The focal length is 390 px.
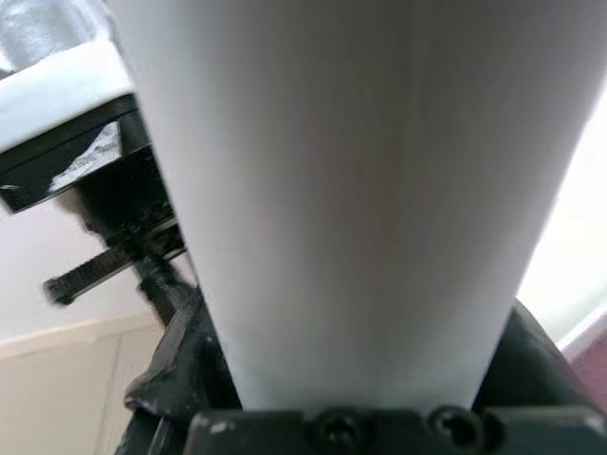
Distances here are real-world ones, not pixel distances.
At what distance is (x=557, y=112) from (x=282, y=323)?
51 millimetres

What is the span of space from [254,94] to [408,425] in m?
0.052

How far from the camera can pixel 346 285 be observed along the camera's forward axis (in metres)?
0.061

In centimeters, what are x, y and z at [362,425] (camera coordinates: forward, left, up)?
(5.8, -0.9, -3.0)

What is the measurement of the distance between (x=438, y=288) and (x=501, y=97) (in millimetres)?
29

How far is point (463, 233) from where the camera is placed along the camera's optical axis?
0.182 feet

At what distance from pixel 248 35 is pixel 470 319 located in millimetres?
56

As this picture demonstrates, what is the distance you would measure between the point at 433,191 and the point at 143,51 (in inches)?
1.71

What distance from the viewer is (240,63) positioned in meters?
0.046

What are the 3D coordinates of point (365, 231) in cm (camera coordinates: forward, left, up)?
(5.5, -0.9, -0.1)

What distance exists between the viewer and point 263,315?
6.7 centimetres

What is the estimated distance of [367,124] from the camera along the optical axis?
0.047 m

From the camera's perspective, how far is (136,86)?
2.38 inches

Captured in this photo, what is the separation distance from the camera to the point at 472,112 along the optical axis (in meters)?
0.047

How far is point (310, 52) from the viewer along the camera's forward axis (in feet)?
0.144

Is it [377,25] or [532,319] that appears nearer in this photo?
[377,25]

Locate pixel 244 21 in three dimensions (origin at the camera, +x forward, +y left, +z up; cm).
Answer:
(4.3, 0.7, 2.3)

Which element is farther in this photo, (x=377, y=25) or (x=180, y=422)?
(x=180, y=422)

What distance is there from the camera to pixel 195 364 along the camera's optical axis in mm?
68

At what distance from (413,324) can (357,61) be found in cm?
4.2
